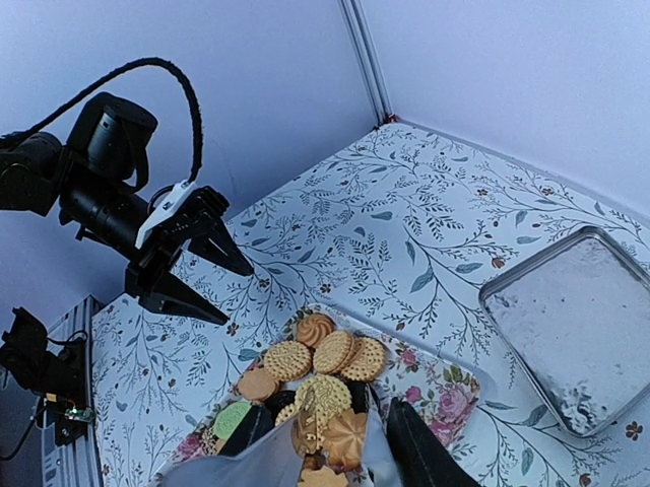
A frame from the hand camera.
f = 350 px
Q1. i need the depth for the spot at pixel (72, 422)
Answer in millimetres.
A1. 344 mm.

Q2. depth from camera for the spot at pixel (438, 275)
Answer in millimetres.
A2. 368 mm.

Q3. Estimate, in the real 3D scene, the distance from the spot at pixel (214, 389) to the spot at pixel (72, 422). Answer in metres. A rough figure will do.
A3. 0.24 m.

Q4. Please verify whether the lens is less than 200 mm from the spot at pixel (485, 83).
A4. No.

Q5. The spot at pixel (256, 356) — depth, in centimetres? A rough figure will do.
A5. 35 cm.

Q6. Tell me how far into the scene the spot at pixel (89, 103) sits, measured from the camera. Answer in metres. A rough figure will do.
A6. 0.23 m.

